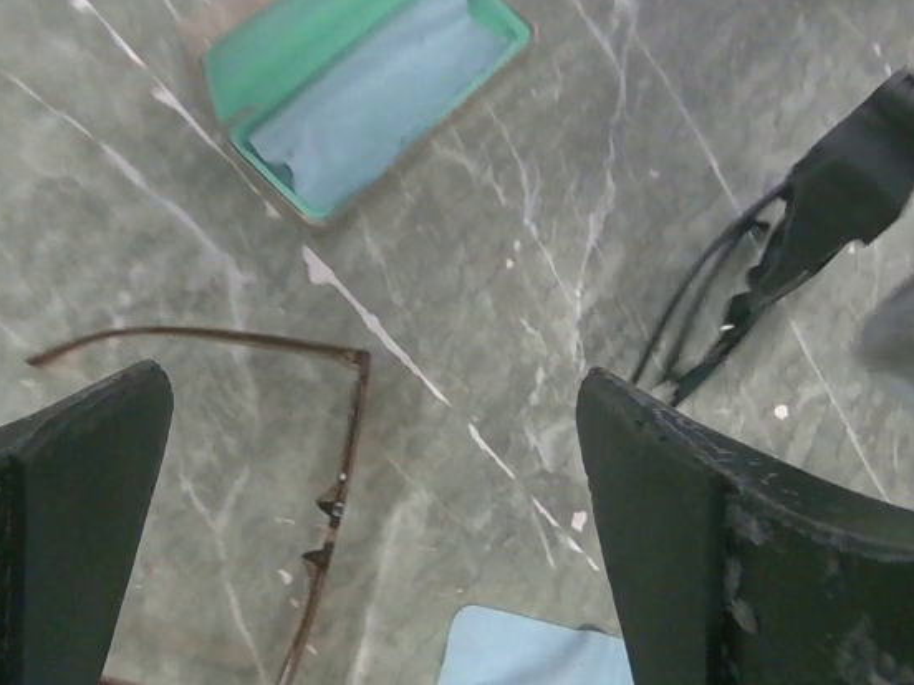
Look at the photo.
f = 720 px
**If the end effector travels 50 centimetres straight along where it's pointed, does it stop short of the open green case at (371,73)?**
No

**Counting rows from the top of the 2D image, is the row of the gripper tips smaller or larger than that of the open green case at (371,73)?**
Larger

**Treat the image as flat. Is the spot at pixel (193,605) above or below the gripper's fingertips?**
Below

